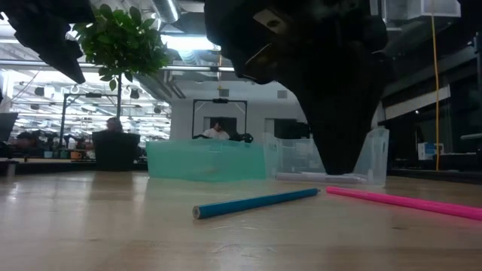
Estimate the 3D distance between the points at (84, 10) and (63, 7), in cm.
2.8
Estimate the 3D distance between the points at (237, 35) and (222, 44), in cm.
1.4
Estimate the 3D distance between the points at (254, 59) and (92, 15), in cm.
35.1
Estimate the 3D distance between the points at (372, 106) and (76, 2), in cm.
43.4
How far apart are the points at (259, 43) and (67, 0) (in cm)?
35.2
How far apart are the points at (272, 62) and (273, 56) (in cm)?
0.8
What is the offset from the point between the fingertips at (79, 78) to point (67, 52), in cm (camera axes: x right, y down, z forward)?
-0.3, -3.3, -2.2
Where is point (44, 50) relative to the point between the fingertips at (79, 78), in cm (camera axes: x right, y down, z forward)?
-2.7, -3.2, -3.5
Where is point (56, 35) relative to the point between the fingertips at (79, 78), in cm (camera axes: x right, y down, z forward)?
-1.2, -5.4, -3.1
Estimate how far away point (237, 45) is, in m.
0.141
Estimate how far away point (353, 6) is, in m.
0.143
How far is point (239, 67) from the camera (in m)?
0.204
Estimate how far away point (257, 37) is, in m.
0.191
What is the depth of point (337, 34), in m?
0.132
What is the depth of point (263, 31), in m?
0.186
